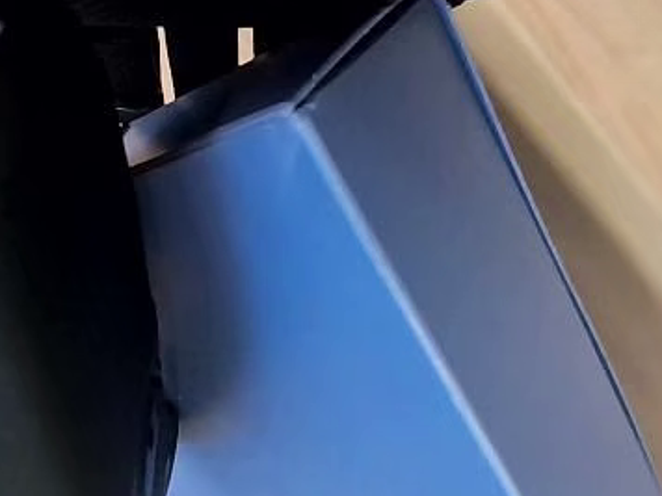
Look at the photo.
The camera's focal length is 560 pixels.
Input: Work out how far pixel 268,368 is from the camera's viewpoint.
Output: about 8 centimetres
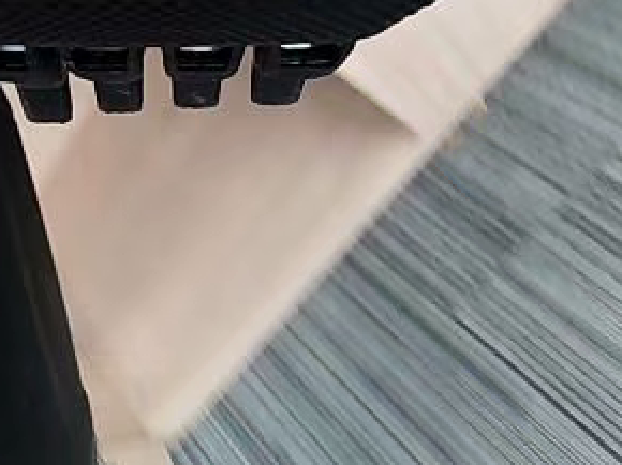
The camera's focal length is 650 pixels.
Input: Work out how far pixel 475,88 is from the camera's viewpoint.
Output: about 64 centimetres
